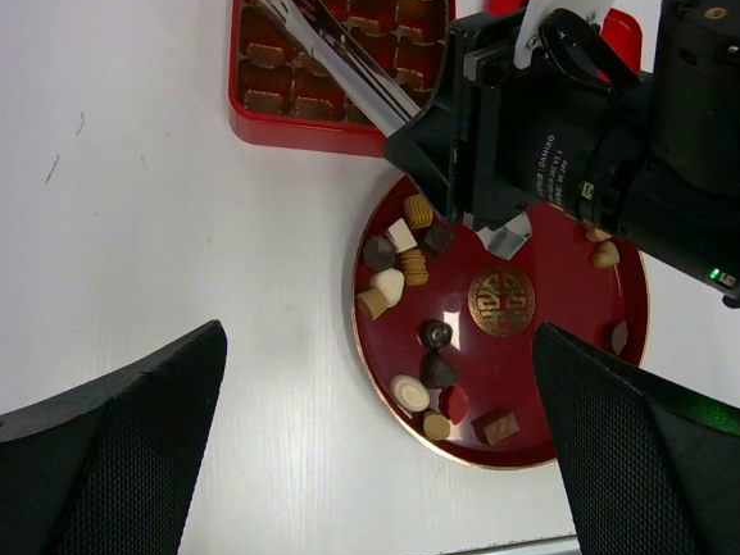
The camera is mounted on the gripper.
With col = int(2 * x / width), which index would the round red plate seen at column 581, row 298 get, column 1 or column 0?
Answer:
column 1
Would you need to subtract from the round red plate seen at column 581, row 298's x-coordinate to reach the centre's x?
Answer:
yes
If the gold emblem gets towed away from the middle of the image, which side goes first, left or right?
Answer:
right
